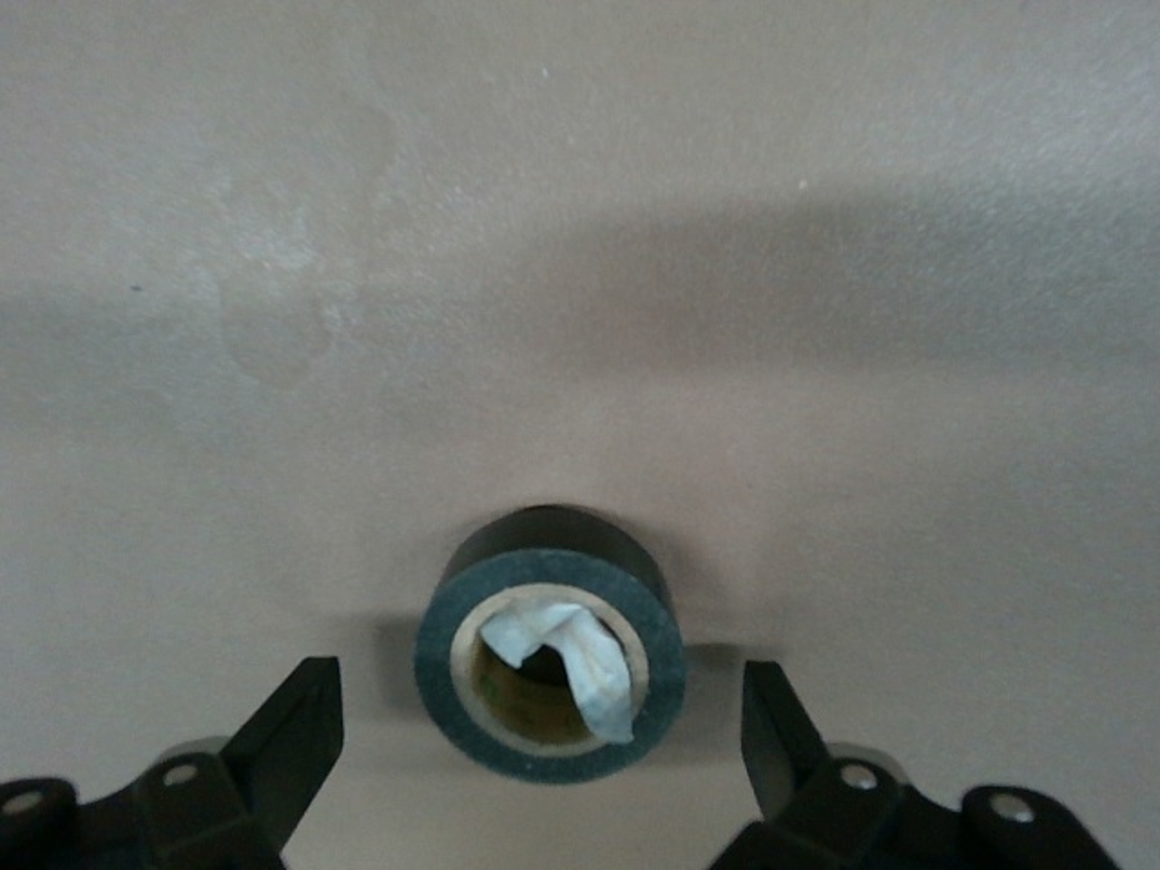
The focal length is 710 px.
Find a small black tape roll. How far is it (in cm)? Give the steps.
Location: (513, 720)
Edges: (436, 589), (678, 710)
Span in the image = √((678 - 436)² + (710 - 589)²) = 271 px
Real span ≈ 5.1 cm
Distance = focal length · real span / span in the image = 710 · 5.1 / 271 = 13.4 cm
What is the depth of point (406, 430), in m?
0.14
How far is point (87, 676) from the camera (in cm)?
16.5
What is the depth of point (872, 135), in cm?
12.3
